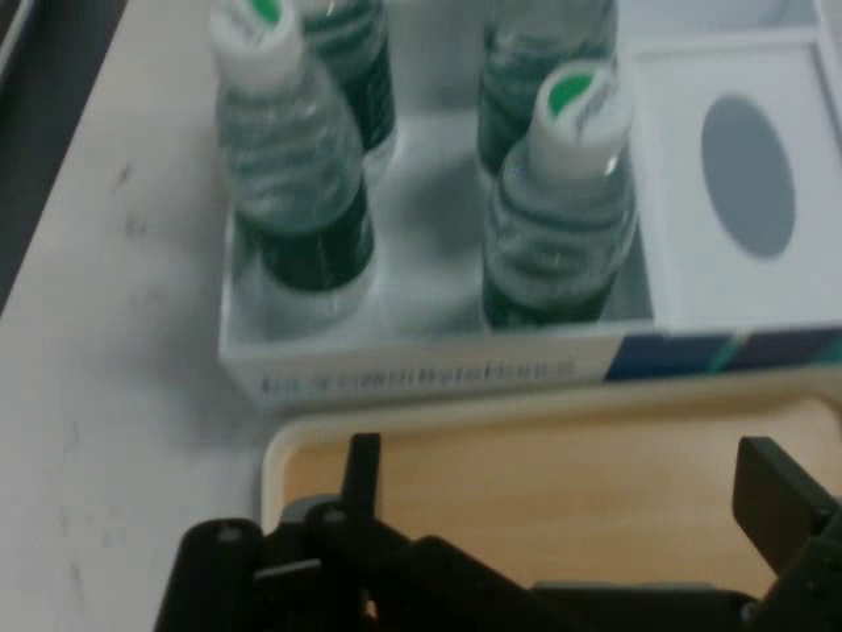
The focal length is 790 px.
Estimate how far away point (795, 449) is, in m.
0.395
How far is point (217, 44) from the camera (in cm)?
27.2
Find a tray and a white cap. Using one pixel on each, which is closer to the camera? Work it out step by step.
Tray: pixel (600, 483), depth ≈ 39.3 cm
White cap: pixel (580, 128), depth ≈ 25.2 cm
Comparison: 25.2 < 39.3
Closer to the camera: white cap
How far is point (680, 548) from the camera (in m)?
0.380
